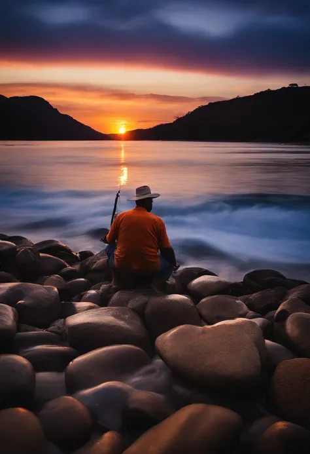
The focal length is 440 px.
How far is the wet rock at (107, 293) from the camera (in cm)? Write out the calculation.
Edges: (112, 284), (100, 305)
Real size ≈ 30.5 cm
Size in pixels = sqrt((112 - 100)^2 + (305 - 284)^2) = 24 px
Distance from the camera = focal length * real size / size in pixels = 440 * 30.5 / 24 = 559.2 cm
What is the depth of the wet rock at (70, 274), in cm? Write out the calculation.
Edges: (61, 276), (78, 269)
Real size ≈ 28.4 cm
Size in pixels = sqrt((78 - 61)^2 + (276 - 269)^2) = 18 px
Distance from the camera = focal length * real size / size in pixels = 440 * 28.4 / 18 = 694.2 cm
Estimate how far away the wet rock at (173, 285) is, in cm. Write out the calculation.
Edges: (164, 288), (182, 288)
Real size ≈ 25.2 cm
Size in pixels = 182 - 164 = 18 px
Distance from the camera = focal length * real size / size in pixels = 440 * 25.2 / 18 = 616.0 cm
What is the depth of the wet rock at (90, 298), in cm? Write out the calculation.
Edges: (80, 300), (100, 300)
Real size ≈ 25.0 cm
Size in pixels = 100 - 80 = 20 px
Distance from the camera = focal length * real size / size in pixels = 440 * 25.0 / 20 = 550.0 cm
